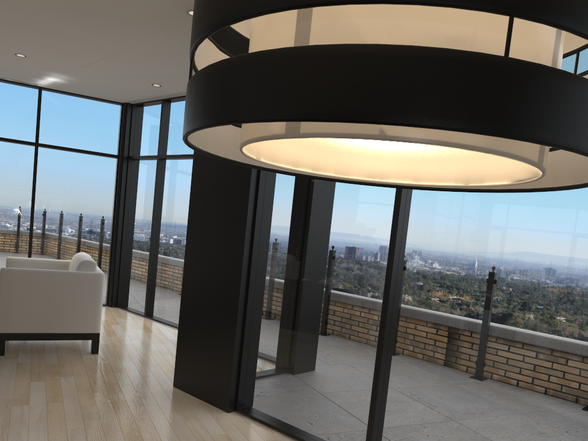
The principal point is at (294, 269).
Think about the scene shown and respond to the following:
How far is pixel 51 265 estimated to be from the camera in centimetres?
520

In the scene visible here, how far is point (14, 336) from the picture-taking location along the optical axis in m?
4.30

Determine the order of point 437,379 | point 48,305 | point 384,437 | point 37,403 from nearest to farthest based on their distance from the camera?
point 437,379, point 384,437, point 37,403, point 48,305

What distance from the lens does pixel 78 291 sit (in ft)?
14.7

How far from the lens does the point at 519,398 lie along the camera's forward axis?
235 centimetres

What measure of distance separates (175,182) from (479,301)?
14.8ft

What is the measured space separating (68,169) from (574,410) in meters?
6.32

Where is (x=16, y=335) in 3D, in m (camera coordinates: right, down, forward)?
(-2.35, 0.56, 4.31)

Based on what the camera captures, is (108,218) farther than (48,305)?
Yes

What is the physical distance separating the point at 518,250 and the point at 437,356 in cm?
67

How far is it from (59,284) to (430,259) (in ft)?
10.7

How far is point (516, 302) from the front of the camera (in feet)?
7.77

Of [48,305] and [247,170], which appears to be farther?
[48,305]

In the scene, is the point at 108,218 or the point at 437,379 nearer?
the point at 437,379

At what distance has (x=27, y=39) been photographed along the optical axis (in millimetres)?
4489

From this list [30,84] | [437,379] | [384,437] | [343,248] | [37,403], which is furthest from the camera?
[30,84]

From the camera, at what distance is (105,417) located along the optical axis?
127 inches

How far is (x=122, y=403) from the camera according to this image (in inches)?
138

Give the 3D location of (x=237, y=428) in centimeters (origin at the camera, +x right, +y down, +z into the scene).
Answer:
(-37, 103, 329)

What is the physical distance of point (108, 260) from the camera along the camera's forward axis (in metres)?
6.93

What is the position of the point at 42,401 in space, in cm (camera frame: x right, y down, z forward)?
(-168, 89, 339)

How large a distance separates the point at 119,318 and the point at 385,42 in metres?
6.23

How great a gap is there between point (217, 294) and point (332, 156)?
9.96 ft
